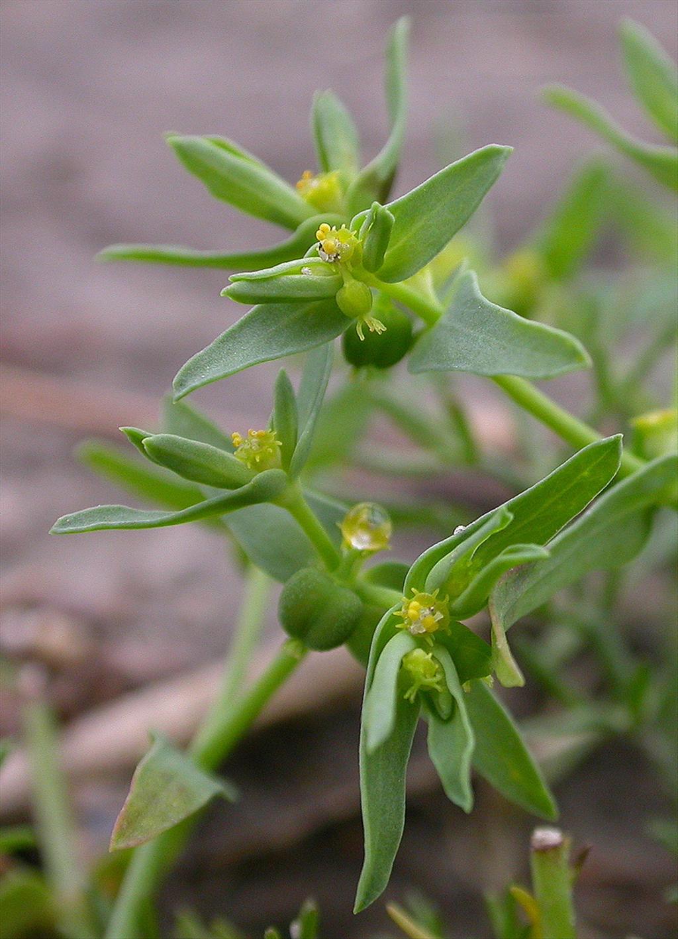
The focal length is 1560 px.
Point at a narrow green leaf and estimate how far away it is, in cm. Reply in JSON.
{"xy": [383, 781], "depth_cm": 6.7}
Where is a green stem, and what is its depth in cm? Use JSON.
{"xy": [515, 384], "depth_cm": 7.6}
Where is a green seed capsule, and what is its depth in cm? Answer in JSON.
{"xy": [318, 609], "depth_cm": 7.1}
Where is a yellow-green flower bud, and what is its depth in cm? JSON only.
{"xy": [424, 614], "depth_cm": 6.8}
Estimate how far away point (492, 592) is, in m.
0.07
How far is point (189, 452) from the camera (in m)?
0.07
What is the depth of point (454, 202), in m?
0.07
